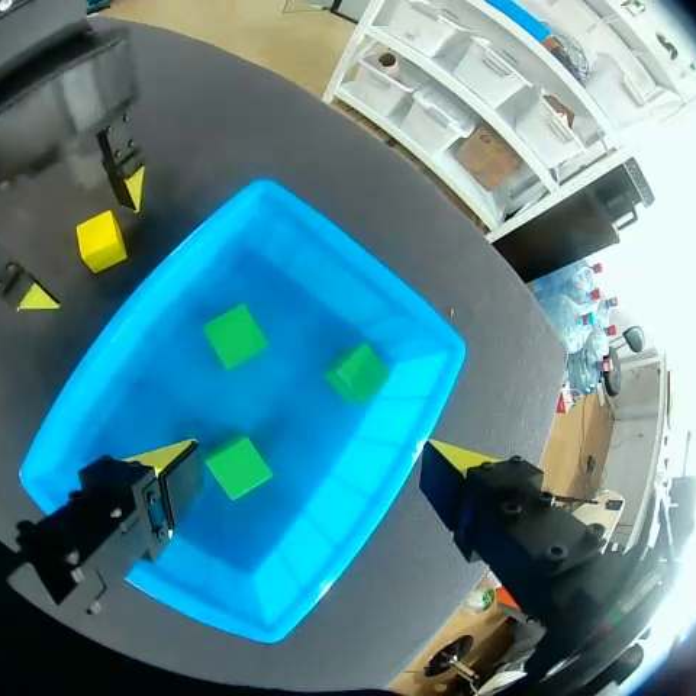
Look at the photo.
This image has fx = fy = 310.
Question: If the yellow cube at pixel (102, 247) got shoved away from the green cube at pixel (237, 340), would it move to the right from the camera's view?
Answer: no

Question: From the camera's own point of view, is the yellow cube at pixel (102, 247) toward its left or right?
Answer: left

